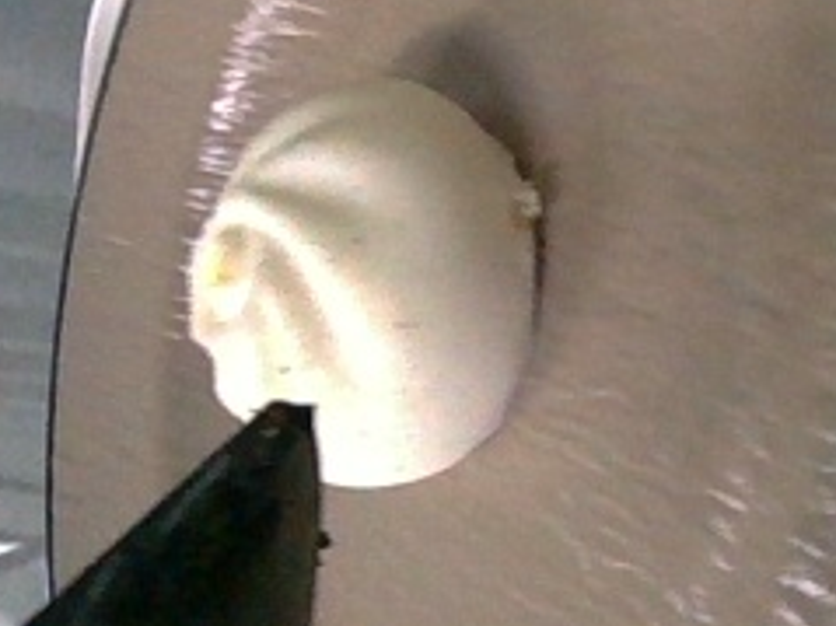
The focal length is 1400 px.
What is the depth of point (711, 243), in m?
0.164
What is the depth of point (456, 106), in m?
0.195
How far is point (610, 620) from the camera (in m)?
0.169
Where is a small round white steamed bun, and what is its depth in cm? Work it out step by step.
Position in the image: (362, 274)
Edges: (221, 203), (521, 361)
Size in the image = √((521 − 221)² + (361 − 203)²) = 339 px
True size ≈ 4.5 cm
Distance from the camera = focal length × true size ÷ size in the image = 1400 × 4.5 ÷ 339 = 18.6 cm
